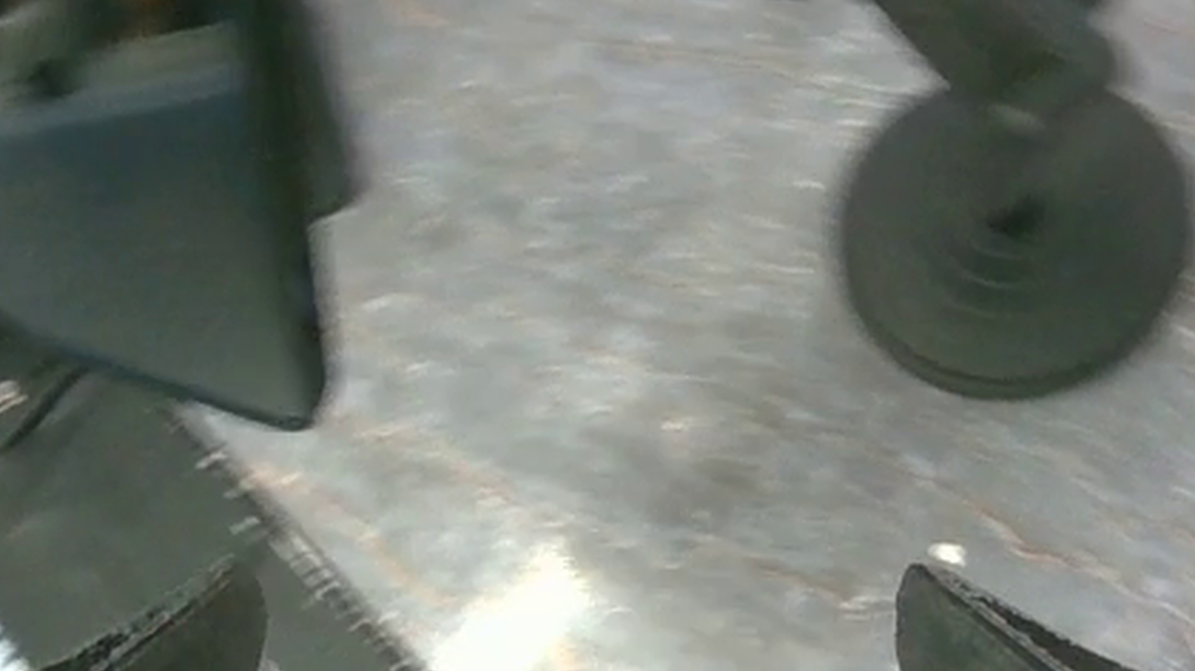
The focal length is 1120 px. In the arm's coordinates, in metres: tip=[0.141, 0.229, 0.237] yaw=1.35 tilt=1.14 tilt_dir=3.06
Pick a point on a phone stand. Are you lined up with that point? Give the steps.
Phone stand: at (1017, 206)
Where the gripper would land, going straight down: (783, 669)
Error right in the picture ≈ 0.082 m
Error up in the picture ≈ 0.140 m
Picture right, in the arm's axes = (cos(yaw), sin(yaw)) = (cos(1.35), sin(1.35)) = (0.219, 0.976)
Picture up, in the arm's axes = (-sin(yaw), cos(yaw)) = (-0.976, 0.219)
Move = error right * picture right + error up * picture up = 0.082 * (0.219, 0.976) + 0.140 * (-0.976, 0.219) = (-0.119, 0.111) m
New position = tip + move = (0.141, 0.229) + (-0.119, 0.111) = (0.022, 0.340) m
Length of the move = sqrt((-0.119)^2 + 0.111^2) = 0.163 m
Lined up (within 0.02 m)? 0.163 >= 0.02, so no
